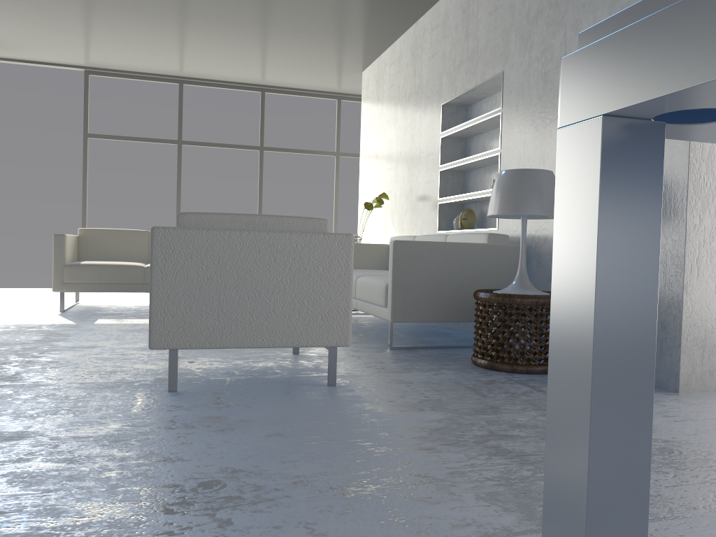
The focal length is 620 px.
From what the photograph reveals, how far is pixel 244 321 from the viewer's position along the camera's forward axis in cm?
228

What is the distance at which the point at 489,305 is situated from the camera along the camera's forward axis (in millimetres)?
2857

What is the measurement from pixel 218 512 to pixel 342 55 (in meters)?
5.69

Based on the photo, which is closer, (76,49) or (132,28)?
(132,28)

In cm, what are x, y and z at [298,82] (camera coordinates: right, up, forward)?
(-70, 220, 736)

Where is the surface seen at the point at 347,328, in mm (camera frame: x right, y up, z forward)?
(-39, -231, 2397)

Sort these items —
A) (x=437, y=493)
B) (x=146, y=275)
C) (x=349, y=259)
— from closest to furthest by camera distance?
1. (x=437, y=493)
2. (x=349, y=259)
3. (x=146, y=275)

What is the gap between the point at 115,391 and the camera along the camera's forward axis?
222 cm

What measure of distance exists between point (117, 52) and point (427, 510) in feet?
20.9

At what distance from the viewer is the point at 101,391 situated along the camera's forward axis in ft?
7.27

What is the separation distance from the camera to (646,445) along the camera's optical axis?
2.81 feet

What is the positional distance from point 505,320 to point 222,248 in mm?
1584

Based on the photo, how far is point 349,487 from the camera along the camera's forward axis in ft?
4.55

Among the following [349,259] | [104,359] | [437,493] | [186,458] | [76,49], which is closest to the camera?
[437,493]

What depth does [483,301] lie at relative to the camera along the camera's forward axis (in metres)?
2.90

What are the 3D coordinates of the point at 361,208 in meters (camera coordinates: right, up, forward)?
(0.03, 0.65, 6.78)

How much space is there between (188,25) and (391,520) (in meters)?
5.33

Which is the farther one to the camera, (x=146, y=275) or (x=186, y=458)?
(x=146, y=275)

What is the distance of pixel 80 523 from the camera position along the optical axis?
1.17 meters

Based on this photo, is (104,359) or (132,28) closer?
(104,359)

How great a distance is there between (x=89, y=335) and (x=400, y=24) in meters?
3.62

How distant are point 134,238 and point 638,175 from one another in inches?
200

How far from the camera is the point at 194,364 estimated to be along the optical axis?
2765 mm
